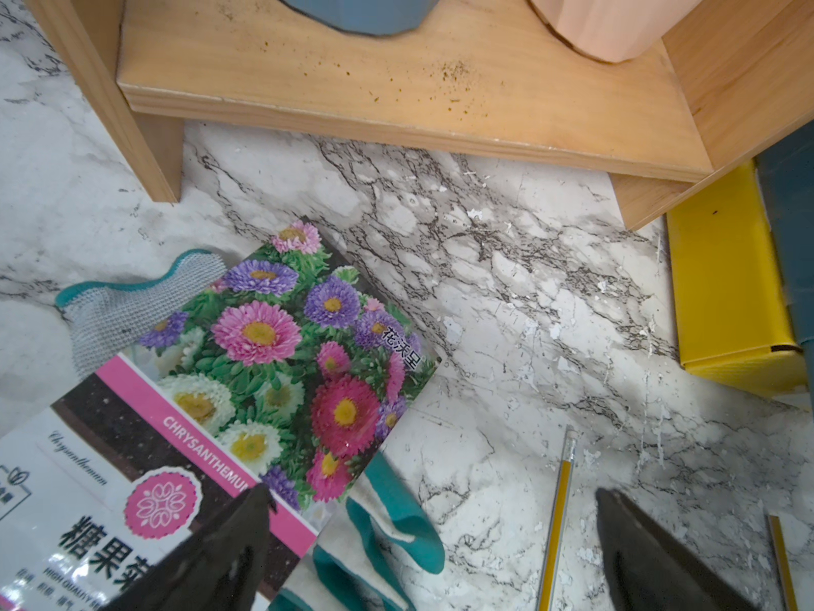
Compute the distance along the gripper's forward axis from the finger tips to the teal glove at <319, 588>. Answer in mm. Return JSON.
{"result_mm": 17}

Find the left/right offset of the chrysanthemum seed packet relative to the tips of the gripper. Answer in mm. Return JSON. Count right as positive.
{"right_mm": -75}

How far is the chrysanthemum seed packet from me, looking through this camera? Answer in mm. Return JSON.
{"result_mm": 159}

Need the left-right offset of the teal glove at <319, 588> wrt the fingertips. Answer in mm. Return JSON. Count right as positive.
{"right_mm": -47}

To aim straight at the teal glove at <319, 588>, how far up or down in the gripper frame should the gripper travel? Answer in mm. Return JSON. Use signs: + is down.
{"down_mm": 73}

